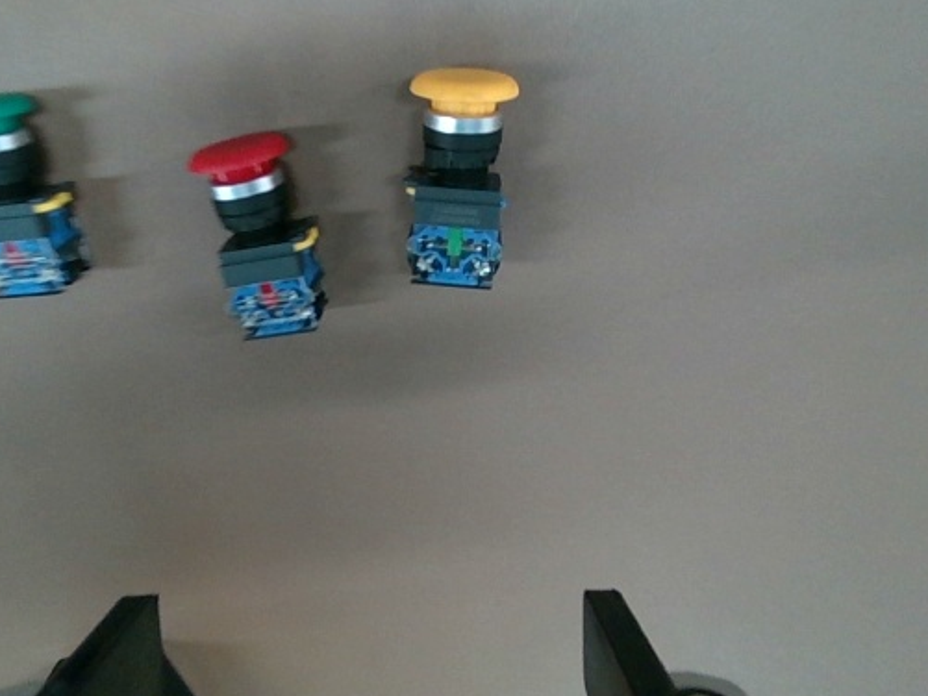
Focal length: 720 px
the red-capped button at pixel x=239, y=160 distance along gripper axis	11.6 cm
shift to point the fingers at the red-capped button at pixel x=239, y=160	left: 5.5 cm; up: 11.5 cm
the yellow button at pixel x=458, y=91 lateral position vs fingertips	right: 2.5 cm
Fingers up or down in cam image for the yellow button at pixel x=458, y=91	up
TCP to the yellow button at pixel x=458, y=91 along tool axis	10.3 cm
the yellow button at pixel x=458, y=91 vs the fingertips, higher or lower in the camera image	higher
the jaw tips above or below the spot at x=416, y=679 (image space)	above
